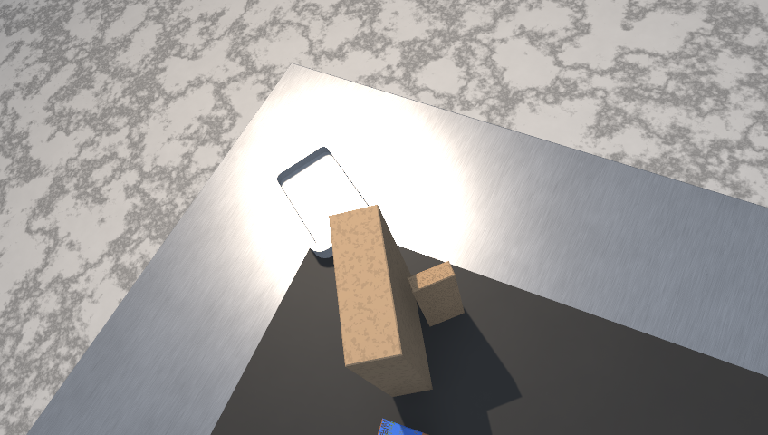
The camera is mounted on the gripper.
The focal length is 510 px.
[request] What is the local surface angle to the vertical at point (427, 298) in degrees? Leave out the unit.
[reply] 0
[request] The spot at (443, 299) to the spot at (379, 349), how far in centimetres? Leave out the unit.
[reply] 11.1
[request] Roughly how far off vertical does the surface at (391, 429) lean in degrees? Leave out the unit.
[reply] 90
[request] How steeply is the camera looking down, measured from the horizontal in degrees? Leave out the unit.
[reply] 61
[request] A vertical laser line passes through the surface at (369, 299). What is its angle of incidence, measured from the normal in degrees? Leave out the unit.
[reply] 0
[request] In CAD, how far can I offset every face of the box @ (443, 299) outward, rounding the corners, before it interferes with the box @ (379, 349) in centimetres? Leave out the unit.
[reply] 0.6
